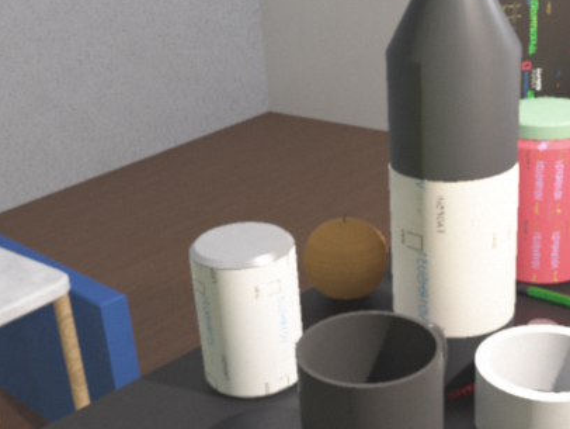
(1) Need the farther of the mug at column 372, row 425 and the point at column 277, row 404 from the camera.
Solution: the point at column 277, row 404
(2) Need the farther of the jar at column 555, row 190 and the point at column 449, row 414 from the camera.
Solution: the jar at column 555, row 190
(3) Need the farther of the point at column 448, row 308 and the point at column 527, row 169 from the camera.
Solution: the point at column 527, row 169
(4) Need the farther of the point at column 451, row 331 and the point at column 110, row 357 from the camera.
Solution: the point at column 110, row 357
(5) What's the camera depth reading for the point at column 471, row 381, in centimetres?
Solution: 64.0cm
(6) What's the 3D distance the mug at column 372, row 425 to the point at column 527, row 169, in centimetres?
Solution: 31.8cm
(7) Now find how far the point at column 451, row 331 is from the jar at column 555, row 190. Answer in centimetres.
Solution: 18.0cm
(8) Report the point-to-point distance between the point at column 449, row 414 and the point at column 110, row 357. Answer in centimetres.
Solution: 116.2cm
